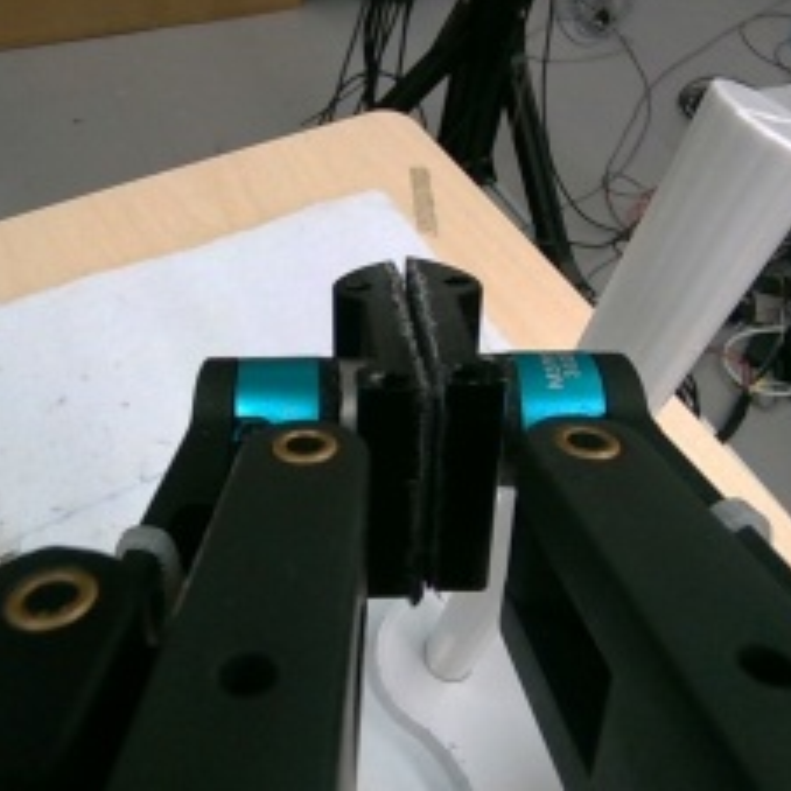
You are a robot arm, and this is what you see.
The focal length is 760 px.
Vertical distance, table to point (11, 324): 0.0 centimetres.
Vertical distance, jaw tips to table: 22.0 centimetres.
